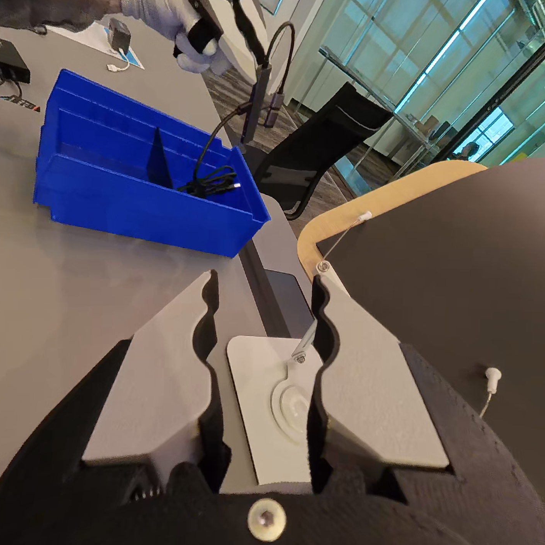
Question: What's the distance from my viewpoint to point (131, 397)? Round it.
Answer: 7 cm

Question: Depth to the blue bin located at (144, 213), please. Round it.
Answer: 42 cm

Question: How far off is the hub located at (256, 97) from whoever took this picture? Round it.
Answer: 42 cm

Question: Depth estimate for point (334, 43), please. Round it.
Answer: 482 cm

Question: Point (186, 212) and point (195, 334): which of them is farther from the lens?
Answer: point (186, 212)

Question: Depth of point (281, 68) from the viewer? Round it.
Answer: 476 cm

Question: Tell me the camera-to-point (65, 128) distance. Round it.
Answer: 49 cm

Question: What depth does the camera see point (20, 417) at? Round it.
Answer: 24 cm

